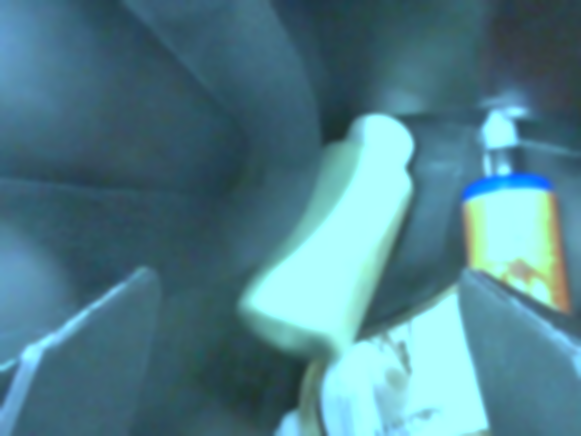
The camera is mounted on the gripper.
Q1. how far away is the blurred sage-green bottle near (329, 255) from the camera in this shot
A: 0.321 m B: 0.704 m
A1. A

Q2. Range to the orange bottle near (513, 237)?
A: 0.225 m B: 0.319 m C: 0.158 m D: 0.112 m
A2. B

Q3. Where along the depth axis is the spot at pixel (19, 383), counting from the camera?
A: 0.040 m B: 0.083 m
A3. B

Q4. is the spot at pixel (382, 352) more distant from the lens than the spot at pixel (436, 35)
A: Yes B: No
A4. A

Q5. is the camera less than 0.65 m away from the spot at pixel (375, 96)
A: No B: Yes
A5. B

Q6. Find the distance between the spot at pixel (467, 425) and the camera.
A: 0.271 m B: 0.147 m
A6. A

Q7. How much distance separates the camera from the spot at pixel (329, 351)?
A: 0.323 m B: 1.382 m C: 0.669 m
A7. A

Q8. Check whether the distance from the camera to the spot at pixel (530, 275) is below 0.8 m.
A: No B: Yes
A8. B

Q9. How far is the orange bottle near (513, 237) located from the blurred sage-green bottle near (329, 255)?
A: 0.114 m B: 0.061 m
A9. A

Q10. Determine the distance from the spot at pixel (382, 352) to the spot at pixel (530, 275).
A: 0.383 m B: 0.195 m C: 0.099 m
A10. C

